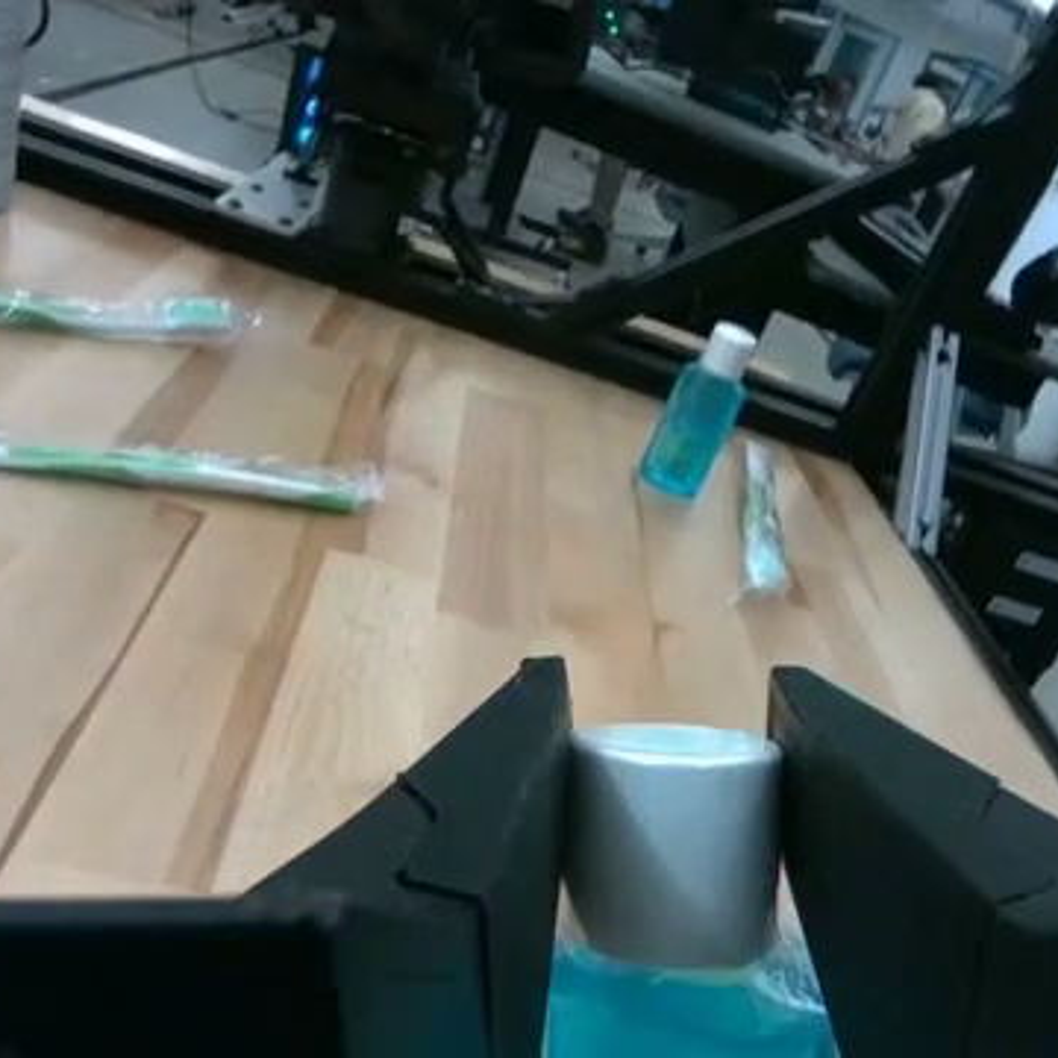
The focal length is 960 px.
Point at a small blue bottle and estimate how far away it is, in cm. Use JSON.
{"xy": [686, 442], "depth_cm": 49.2}
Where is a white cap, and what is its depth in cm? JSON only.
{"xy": [733, 342], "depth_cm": 46.9}
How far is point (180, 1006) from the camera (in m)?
0.036
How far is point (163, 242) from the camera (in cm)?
54.0
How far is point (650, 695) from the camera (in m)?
0.349
